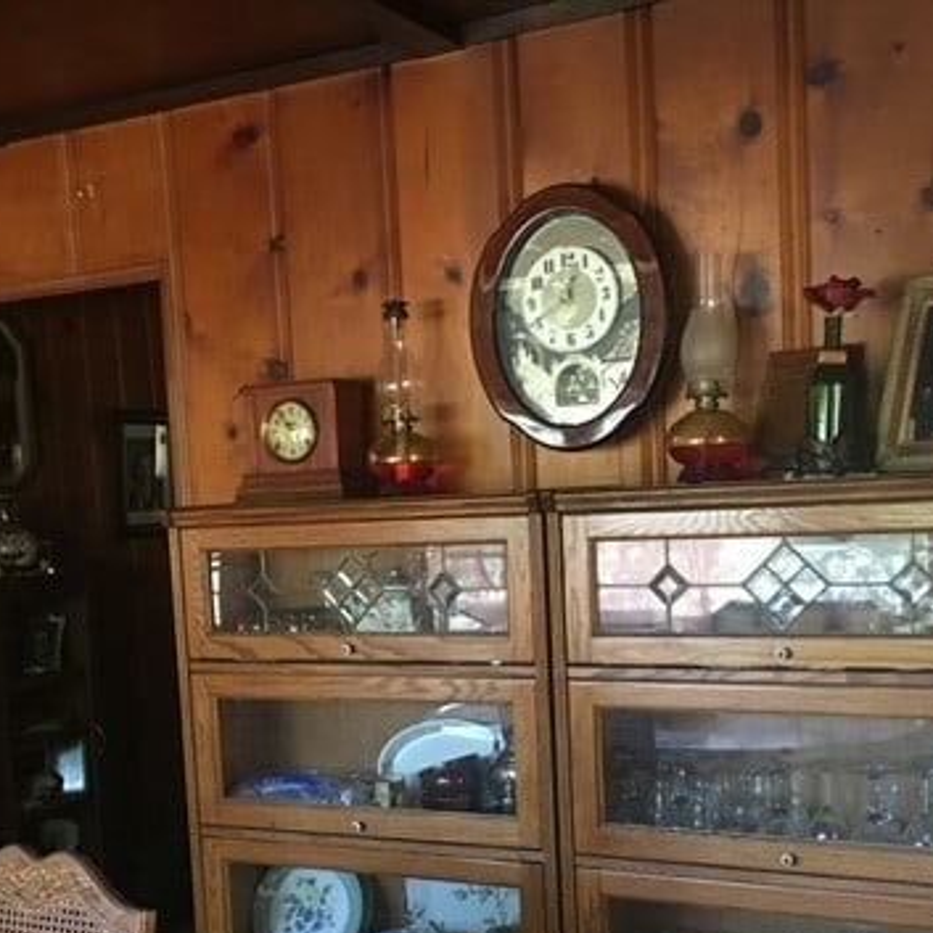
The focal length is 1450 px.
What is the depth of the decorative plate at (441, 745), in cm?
291.0
